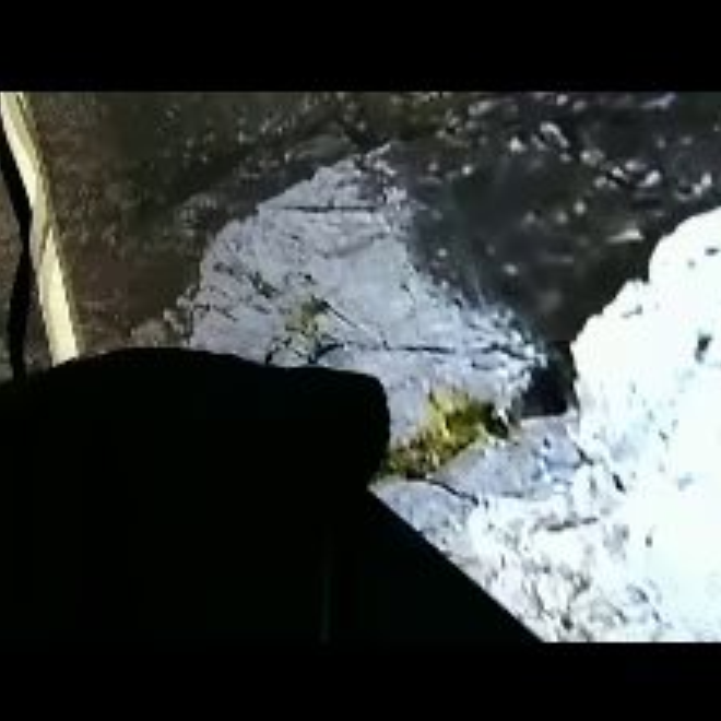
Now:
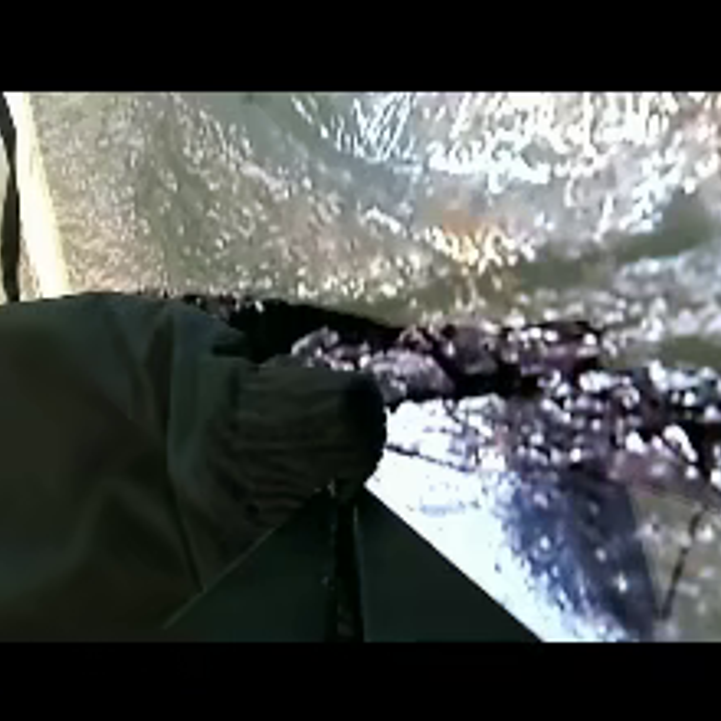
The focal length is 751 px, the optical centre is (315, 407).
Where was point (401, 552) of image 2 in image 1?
on the gripper
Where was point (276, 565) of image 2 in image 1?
on the gripper
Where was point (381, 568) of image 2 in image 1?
on the gripper
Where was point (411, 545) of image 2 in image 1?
on the gripper
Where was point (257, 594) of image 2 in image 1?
on the gripper
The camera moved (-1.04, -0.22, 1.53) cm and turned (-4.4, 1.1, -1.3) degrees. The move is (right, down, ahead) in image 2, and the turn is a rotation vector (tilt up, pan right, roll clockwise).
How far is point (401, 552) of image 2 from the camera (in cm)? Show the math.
Same point in image 1: it moves with the camera, so can't triangulate
Depth ~ 12.9 cm
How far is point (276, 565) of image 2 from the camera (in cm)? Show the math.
Same point in image 1: it moves with the camera, so can't triangulate
Depth ~ 12.2 cm
